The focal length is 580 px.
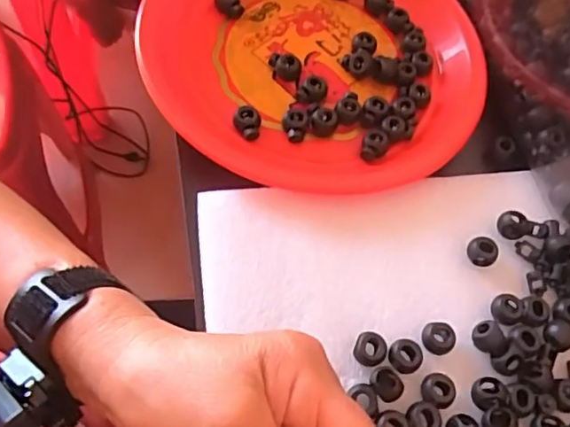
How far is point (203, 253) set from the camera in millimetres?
325

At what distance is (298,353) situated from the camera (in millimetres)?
235

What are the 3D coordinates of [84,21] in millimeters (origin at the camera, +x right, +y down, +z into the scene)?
(-370, -355, 1092)

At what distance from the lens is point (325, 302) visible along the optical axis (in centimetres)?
32.0

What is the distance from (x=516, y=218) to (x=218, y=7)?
0.816ft

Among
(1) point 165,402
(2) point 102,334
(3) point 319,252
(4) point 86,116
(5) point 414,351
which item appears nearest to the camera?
(1) point 165,402

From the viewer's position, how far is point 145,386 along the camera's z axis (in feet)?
0.757

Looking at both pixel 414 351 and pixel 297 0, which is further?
pixel 297 0

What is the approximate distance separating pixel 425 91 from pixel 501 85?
0.052m

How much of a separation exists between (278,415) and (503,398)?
13.1cm

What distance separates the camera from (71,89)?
3.480 feet

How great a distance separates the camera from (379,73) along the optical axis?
395 mm

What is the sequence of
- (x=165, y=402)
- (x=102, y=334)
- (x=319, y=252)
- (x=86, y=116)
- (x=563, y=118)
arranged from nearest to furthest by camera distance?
(x=165, y=402) → (x=102, y=334) → (x=319, y=252) → (x=563, y=118) → (x=86, y=116)

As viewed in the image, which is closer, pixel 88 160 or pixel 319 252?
pixel 319 252

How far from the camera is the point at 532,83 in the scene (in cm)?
38.1

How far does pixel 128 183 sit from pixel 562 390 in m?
1.000

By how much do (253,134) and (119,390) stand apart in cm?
18.2

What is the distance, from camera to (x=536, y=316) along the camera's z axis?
0.318 m

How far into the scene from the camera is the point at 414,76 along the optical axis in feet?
1.310

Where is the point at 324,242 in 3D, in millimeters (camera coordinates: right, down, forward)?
(23, 17, 334)

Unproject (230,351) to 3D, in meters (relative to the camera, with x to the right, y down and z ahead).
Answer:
(-0.022, 0.056, 0.236)

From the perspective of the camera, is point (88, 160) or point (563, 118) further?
point (88, 160)

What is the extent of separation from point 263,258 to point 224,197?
0.143ft
